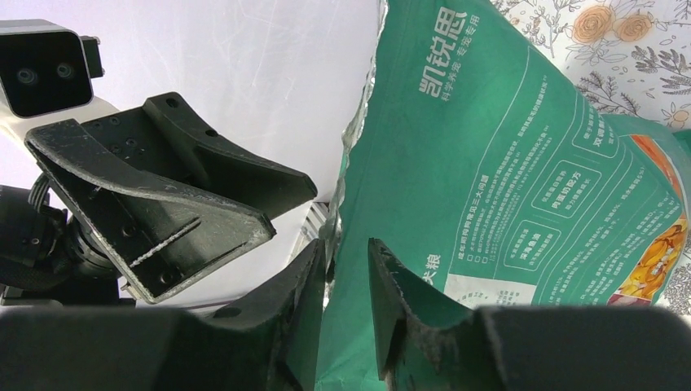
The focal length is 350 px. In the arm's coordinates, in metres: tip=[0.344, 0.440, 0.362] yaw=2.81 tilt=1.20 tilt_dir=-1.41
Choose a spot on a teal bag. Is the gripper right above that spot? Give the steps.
Teal bag: pixel (517, 191)
Spot straight below the gripper: (352, 242)
Error right in the picture ≈ 0.028 m
Error up in the picture ≈ 0.026 m
Picture right, in the arm's axes = (cos(yaw), sin(yaw)) = (cos(2.81), sin(2.81)) = (-0.946, 0.326)
Picture up, in the arm's axes = (-sin(yaw), cos(yaw)) = (-0.326, -0.946)
Move = error right * picture right + error up * picture up = 0.028 * (-0.946, 0.326) + 0.026 * (-0.326, -0.946) = (-0.035, -0.015) m
Goal = tip + move = (0.344, 0.440) + (-0.035, -0.015) = (0.309, 0.425) m
Length of the move = sqrt((-0.035)^2 + (-0.015)^2) = 0.038 m
Lined up (within 0.02 m)? 0.038 >= 0.02, so no
